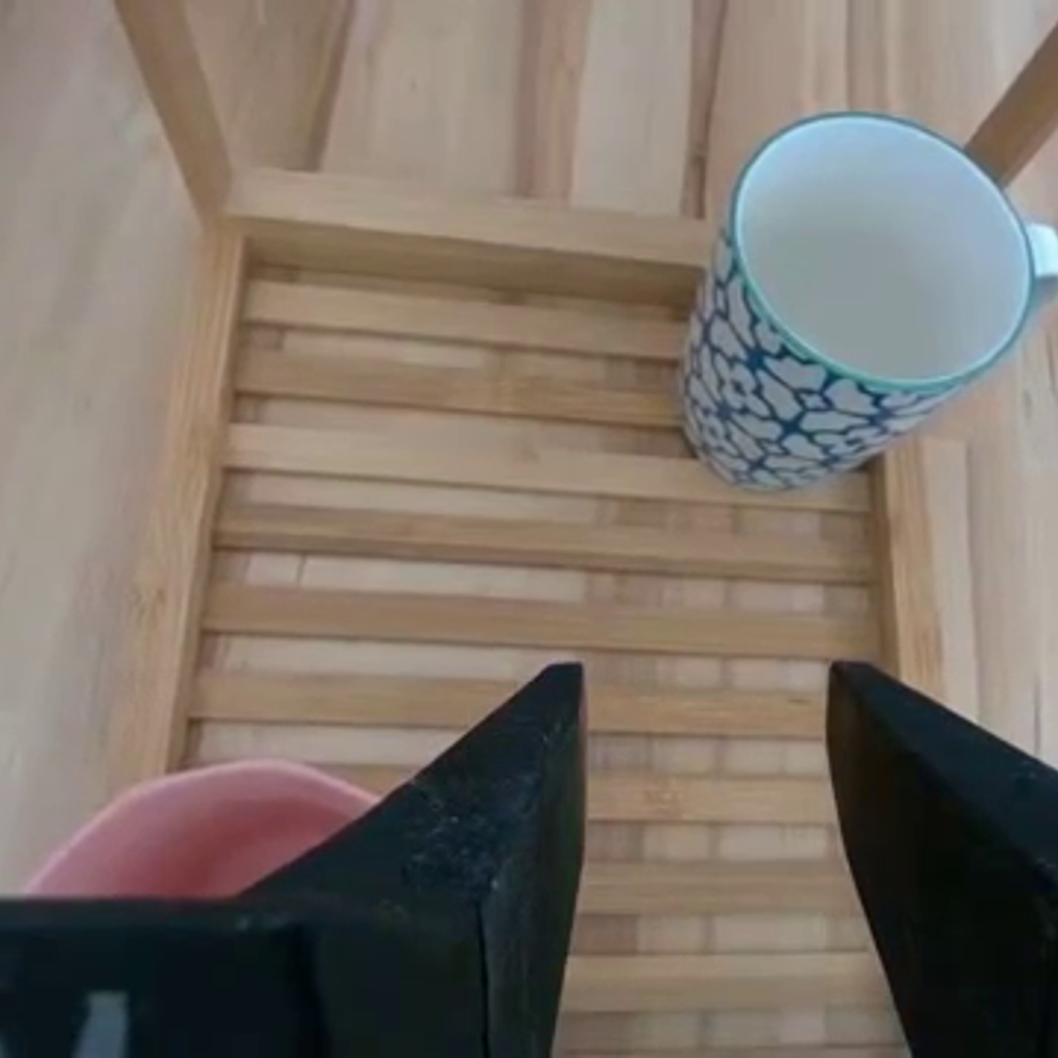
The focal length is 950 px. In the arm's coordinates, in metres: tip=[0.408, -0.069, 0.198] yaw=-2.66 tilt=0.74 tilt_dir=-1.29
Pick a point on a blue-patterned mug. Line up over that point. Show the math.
Blue-patterned mug: at (853, 295)
Going straight down, the gripper lands at: (546, 828)
Gap right in the image ≈ 0.065 m
Gap up in the image ≈ 0.127 m
Image right, in the arm's axes = (cos(yaw), sin(yaw)) = (cos(-2.66), sin(-2.66)) = (-0.886, -0.463)
Image up, in the arm's axes = (-sin(yaw), cos(yaw)) = (0.463, -0.886)
Move = gap right × image right + gap up × image up = 0.065 × (-0.886, -0.463) + 0.127 × (0.463, -0.886) = (0.001, -0.143) m
New position = tip + move = (0.408, -0.069) + (0.001, -0.143) = (0.409, -0.212) m
Length of the move = √(0.001² + (-0.143)²) = 0.143 m
Lined up before the move (within 0.02 m)? 0.143 ≥ 0.02, so no
